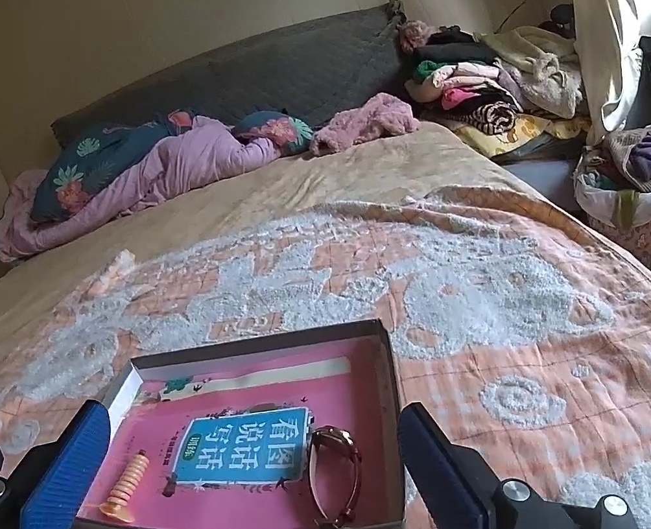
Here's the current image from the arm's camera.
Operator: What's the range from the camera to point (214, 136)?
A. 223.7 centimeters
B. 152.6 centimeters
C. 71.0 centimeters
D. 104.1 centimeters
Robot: B
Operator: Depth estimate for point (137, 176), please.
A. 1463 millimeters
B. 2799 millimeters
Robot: A
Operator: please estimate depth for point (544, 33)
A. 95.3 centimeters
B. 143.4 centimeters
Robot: B
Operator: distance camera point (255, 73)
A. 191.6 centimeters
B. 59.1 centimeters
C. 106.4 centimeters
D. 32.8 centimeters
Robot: A
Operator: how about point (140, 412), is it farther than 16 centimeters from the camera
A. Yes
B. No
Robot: A
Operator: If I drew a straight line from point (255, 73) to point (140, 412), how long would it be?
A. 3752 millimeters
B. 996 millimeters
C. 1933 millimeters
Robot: C
